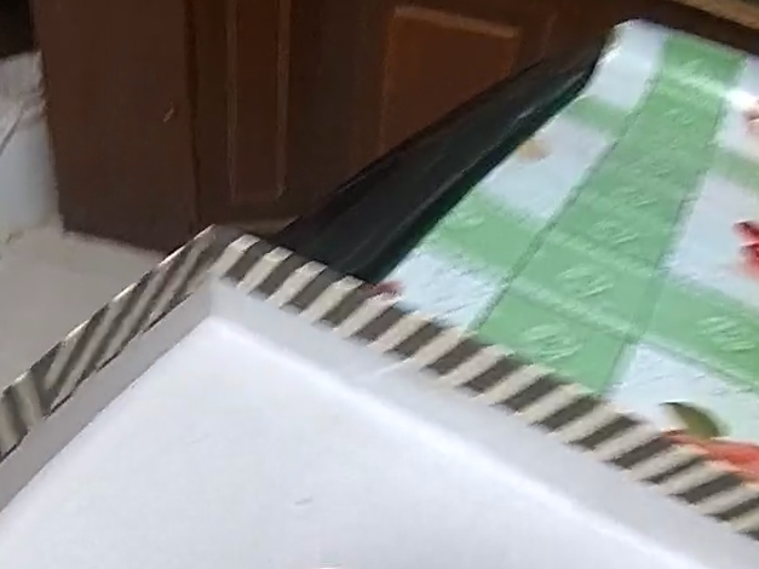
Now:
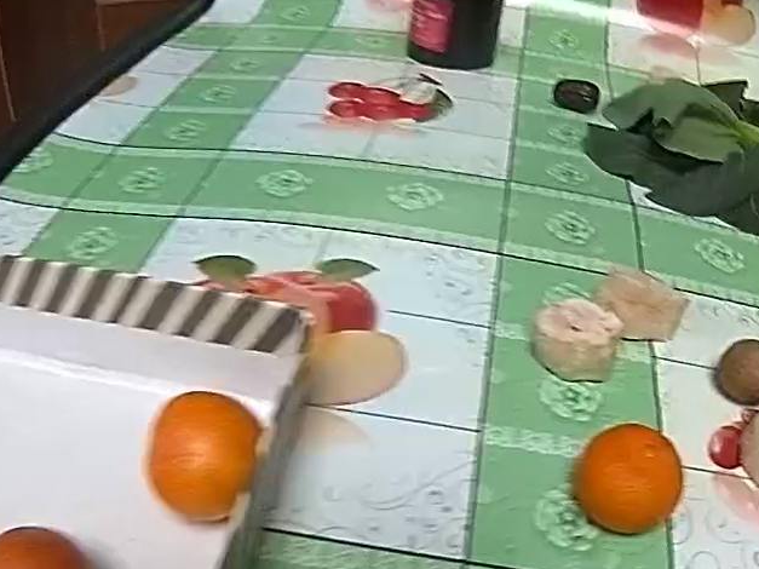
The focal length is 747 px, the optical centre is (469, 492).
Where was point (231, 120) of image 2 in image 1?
[656, 234]
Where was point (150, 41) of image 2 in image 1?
[547, 104]
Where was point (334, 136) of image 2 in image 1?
[757, 288]
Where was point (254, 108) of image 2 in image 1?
[674, 226]
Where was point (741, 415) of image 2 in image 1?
out of view
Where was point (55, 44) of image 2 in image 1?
[341, 39]
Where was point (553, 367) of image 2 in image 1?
out of view
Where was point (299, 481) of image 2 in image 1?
out of view
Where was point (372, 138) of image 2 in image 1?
out of view
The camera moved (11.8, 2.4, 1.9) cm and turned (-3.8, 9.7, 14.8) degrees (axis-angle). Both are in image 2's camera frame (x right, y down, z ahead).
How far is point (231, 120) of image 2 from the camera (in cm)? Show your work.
In image 1: (656, 234)
Lens distortion: too large to triangulate
Estimated depth ≈ 33.4 cm
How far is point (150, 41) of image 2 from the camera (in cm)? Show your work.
In image 1: (547, 104)
Lens distortion: too large to triangulate
Estimated depth ≈ 39.2 cm
